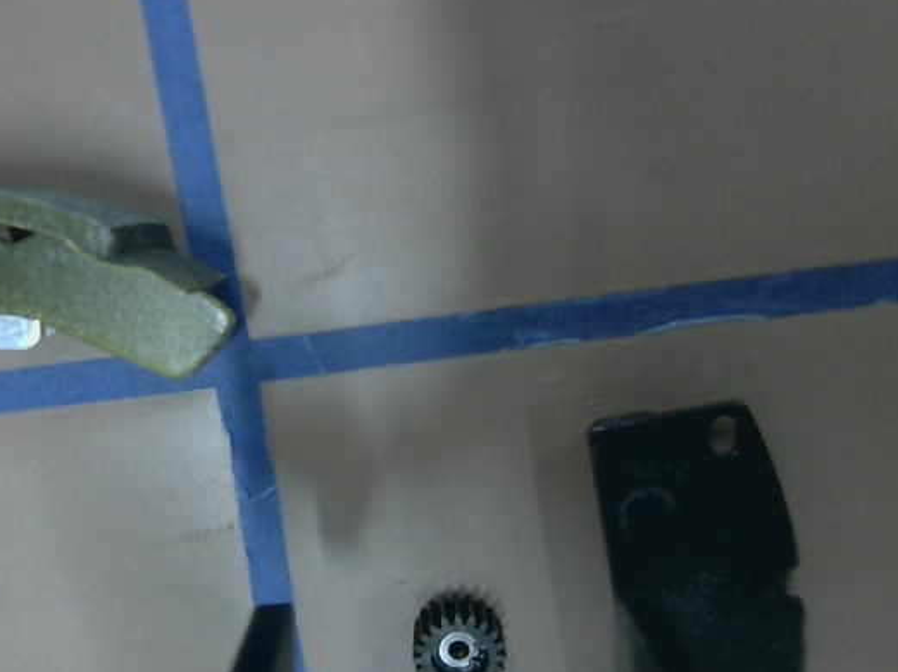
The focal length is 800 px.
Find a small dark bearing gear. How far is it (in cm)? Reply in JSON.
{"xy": [457, 629], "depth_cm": 18.7}
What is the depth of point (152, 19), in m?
0.171
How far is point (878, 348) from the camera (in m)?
0.179
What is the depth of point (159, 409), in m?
0.186
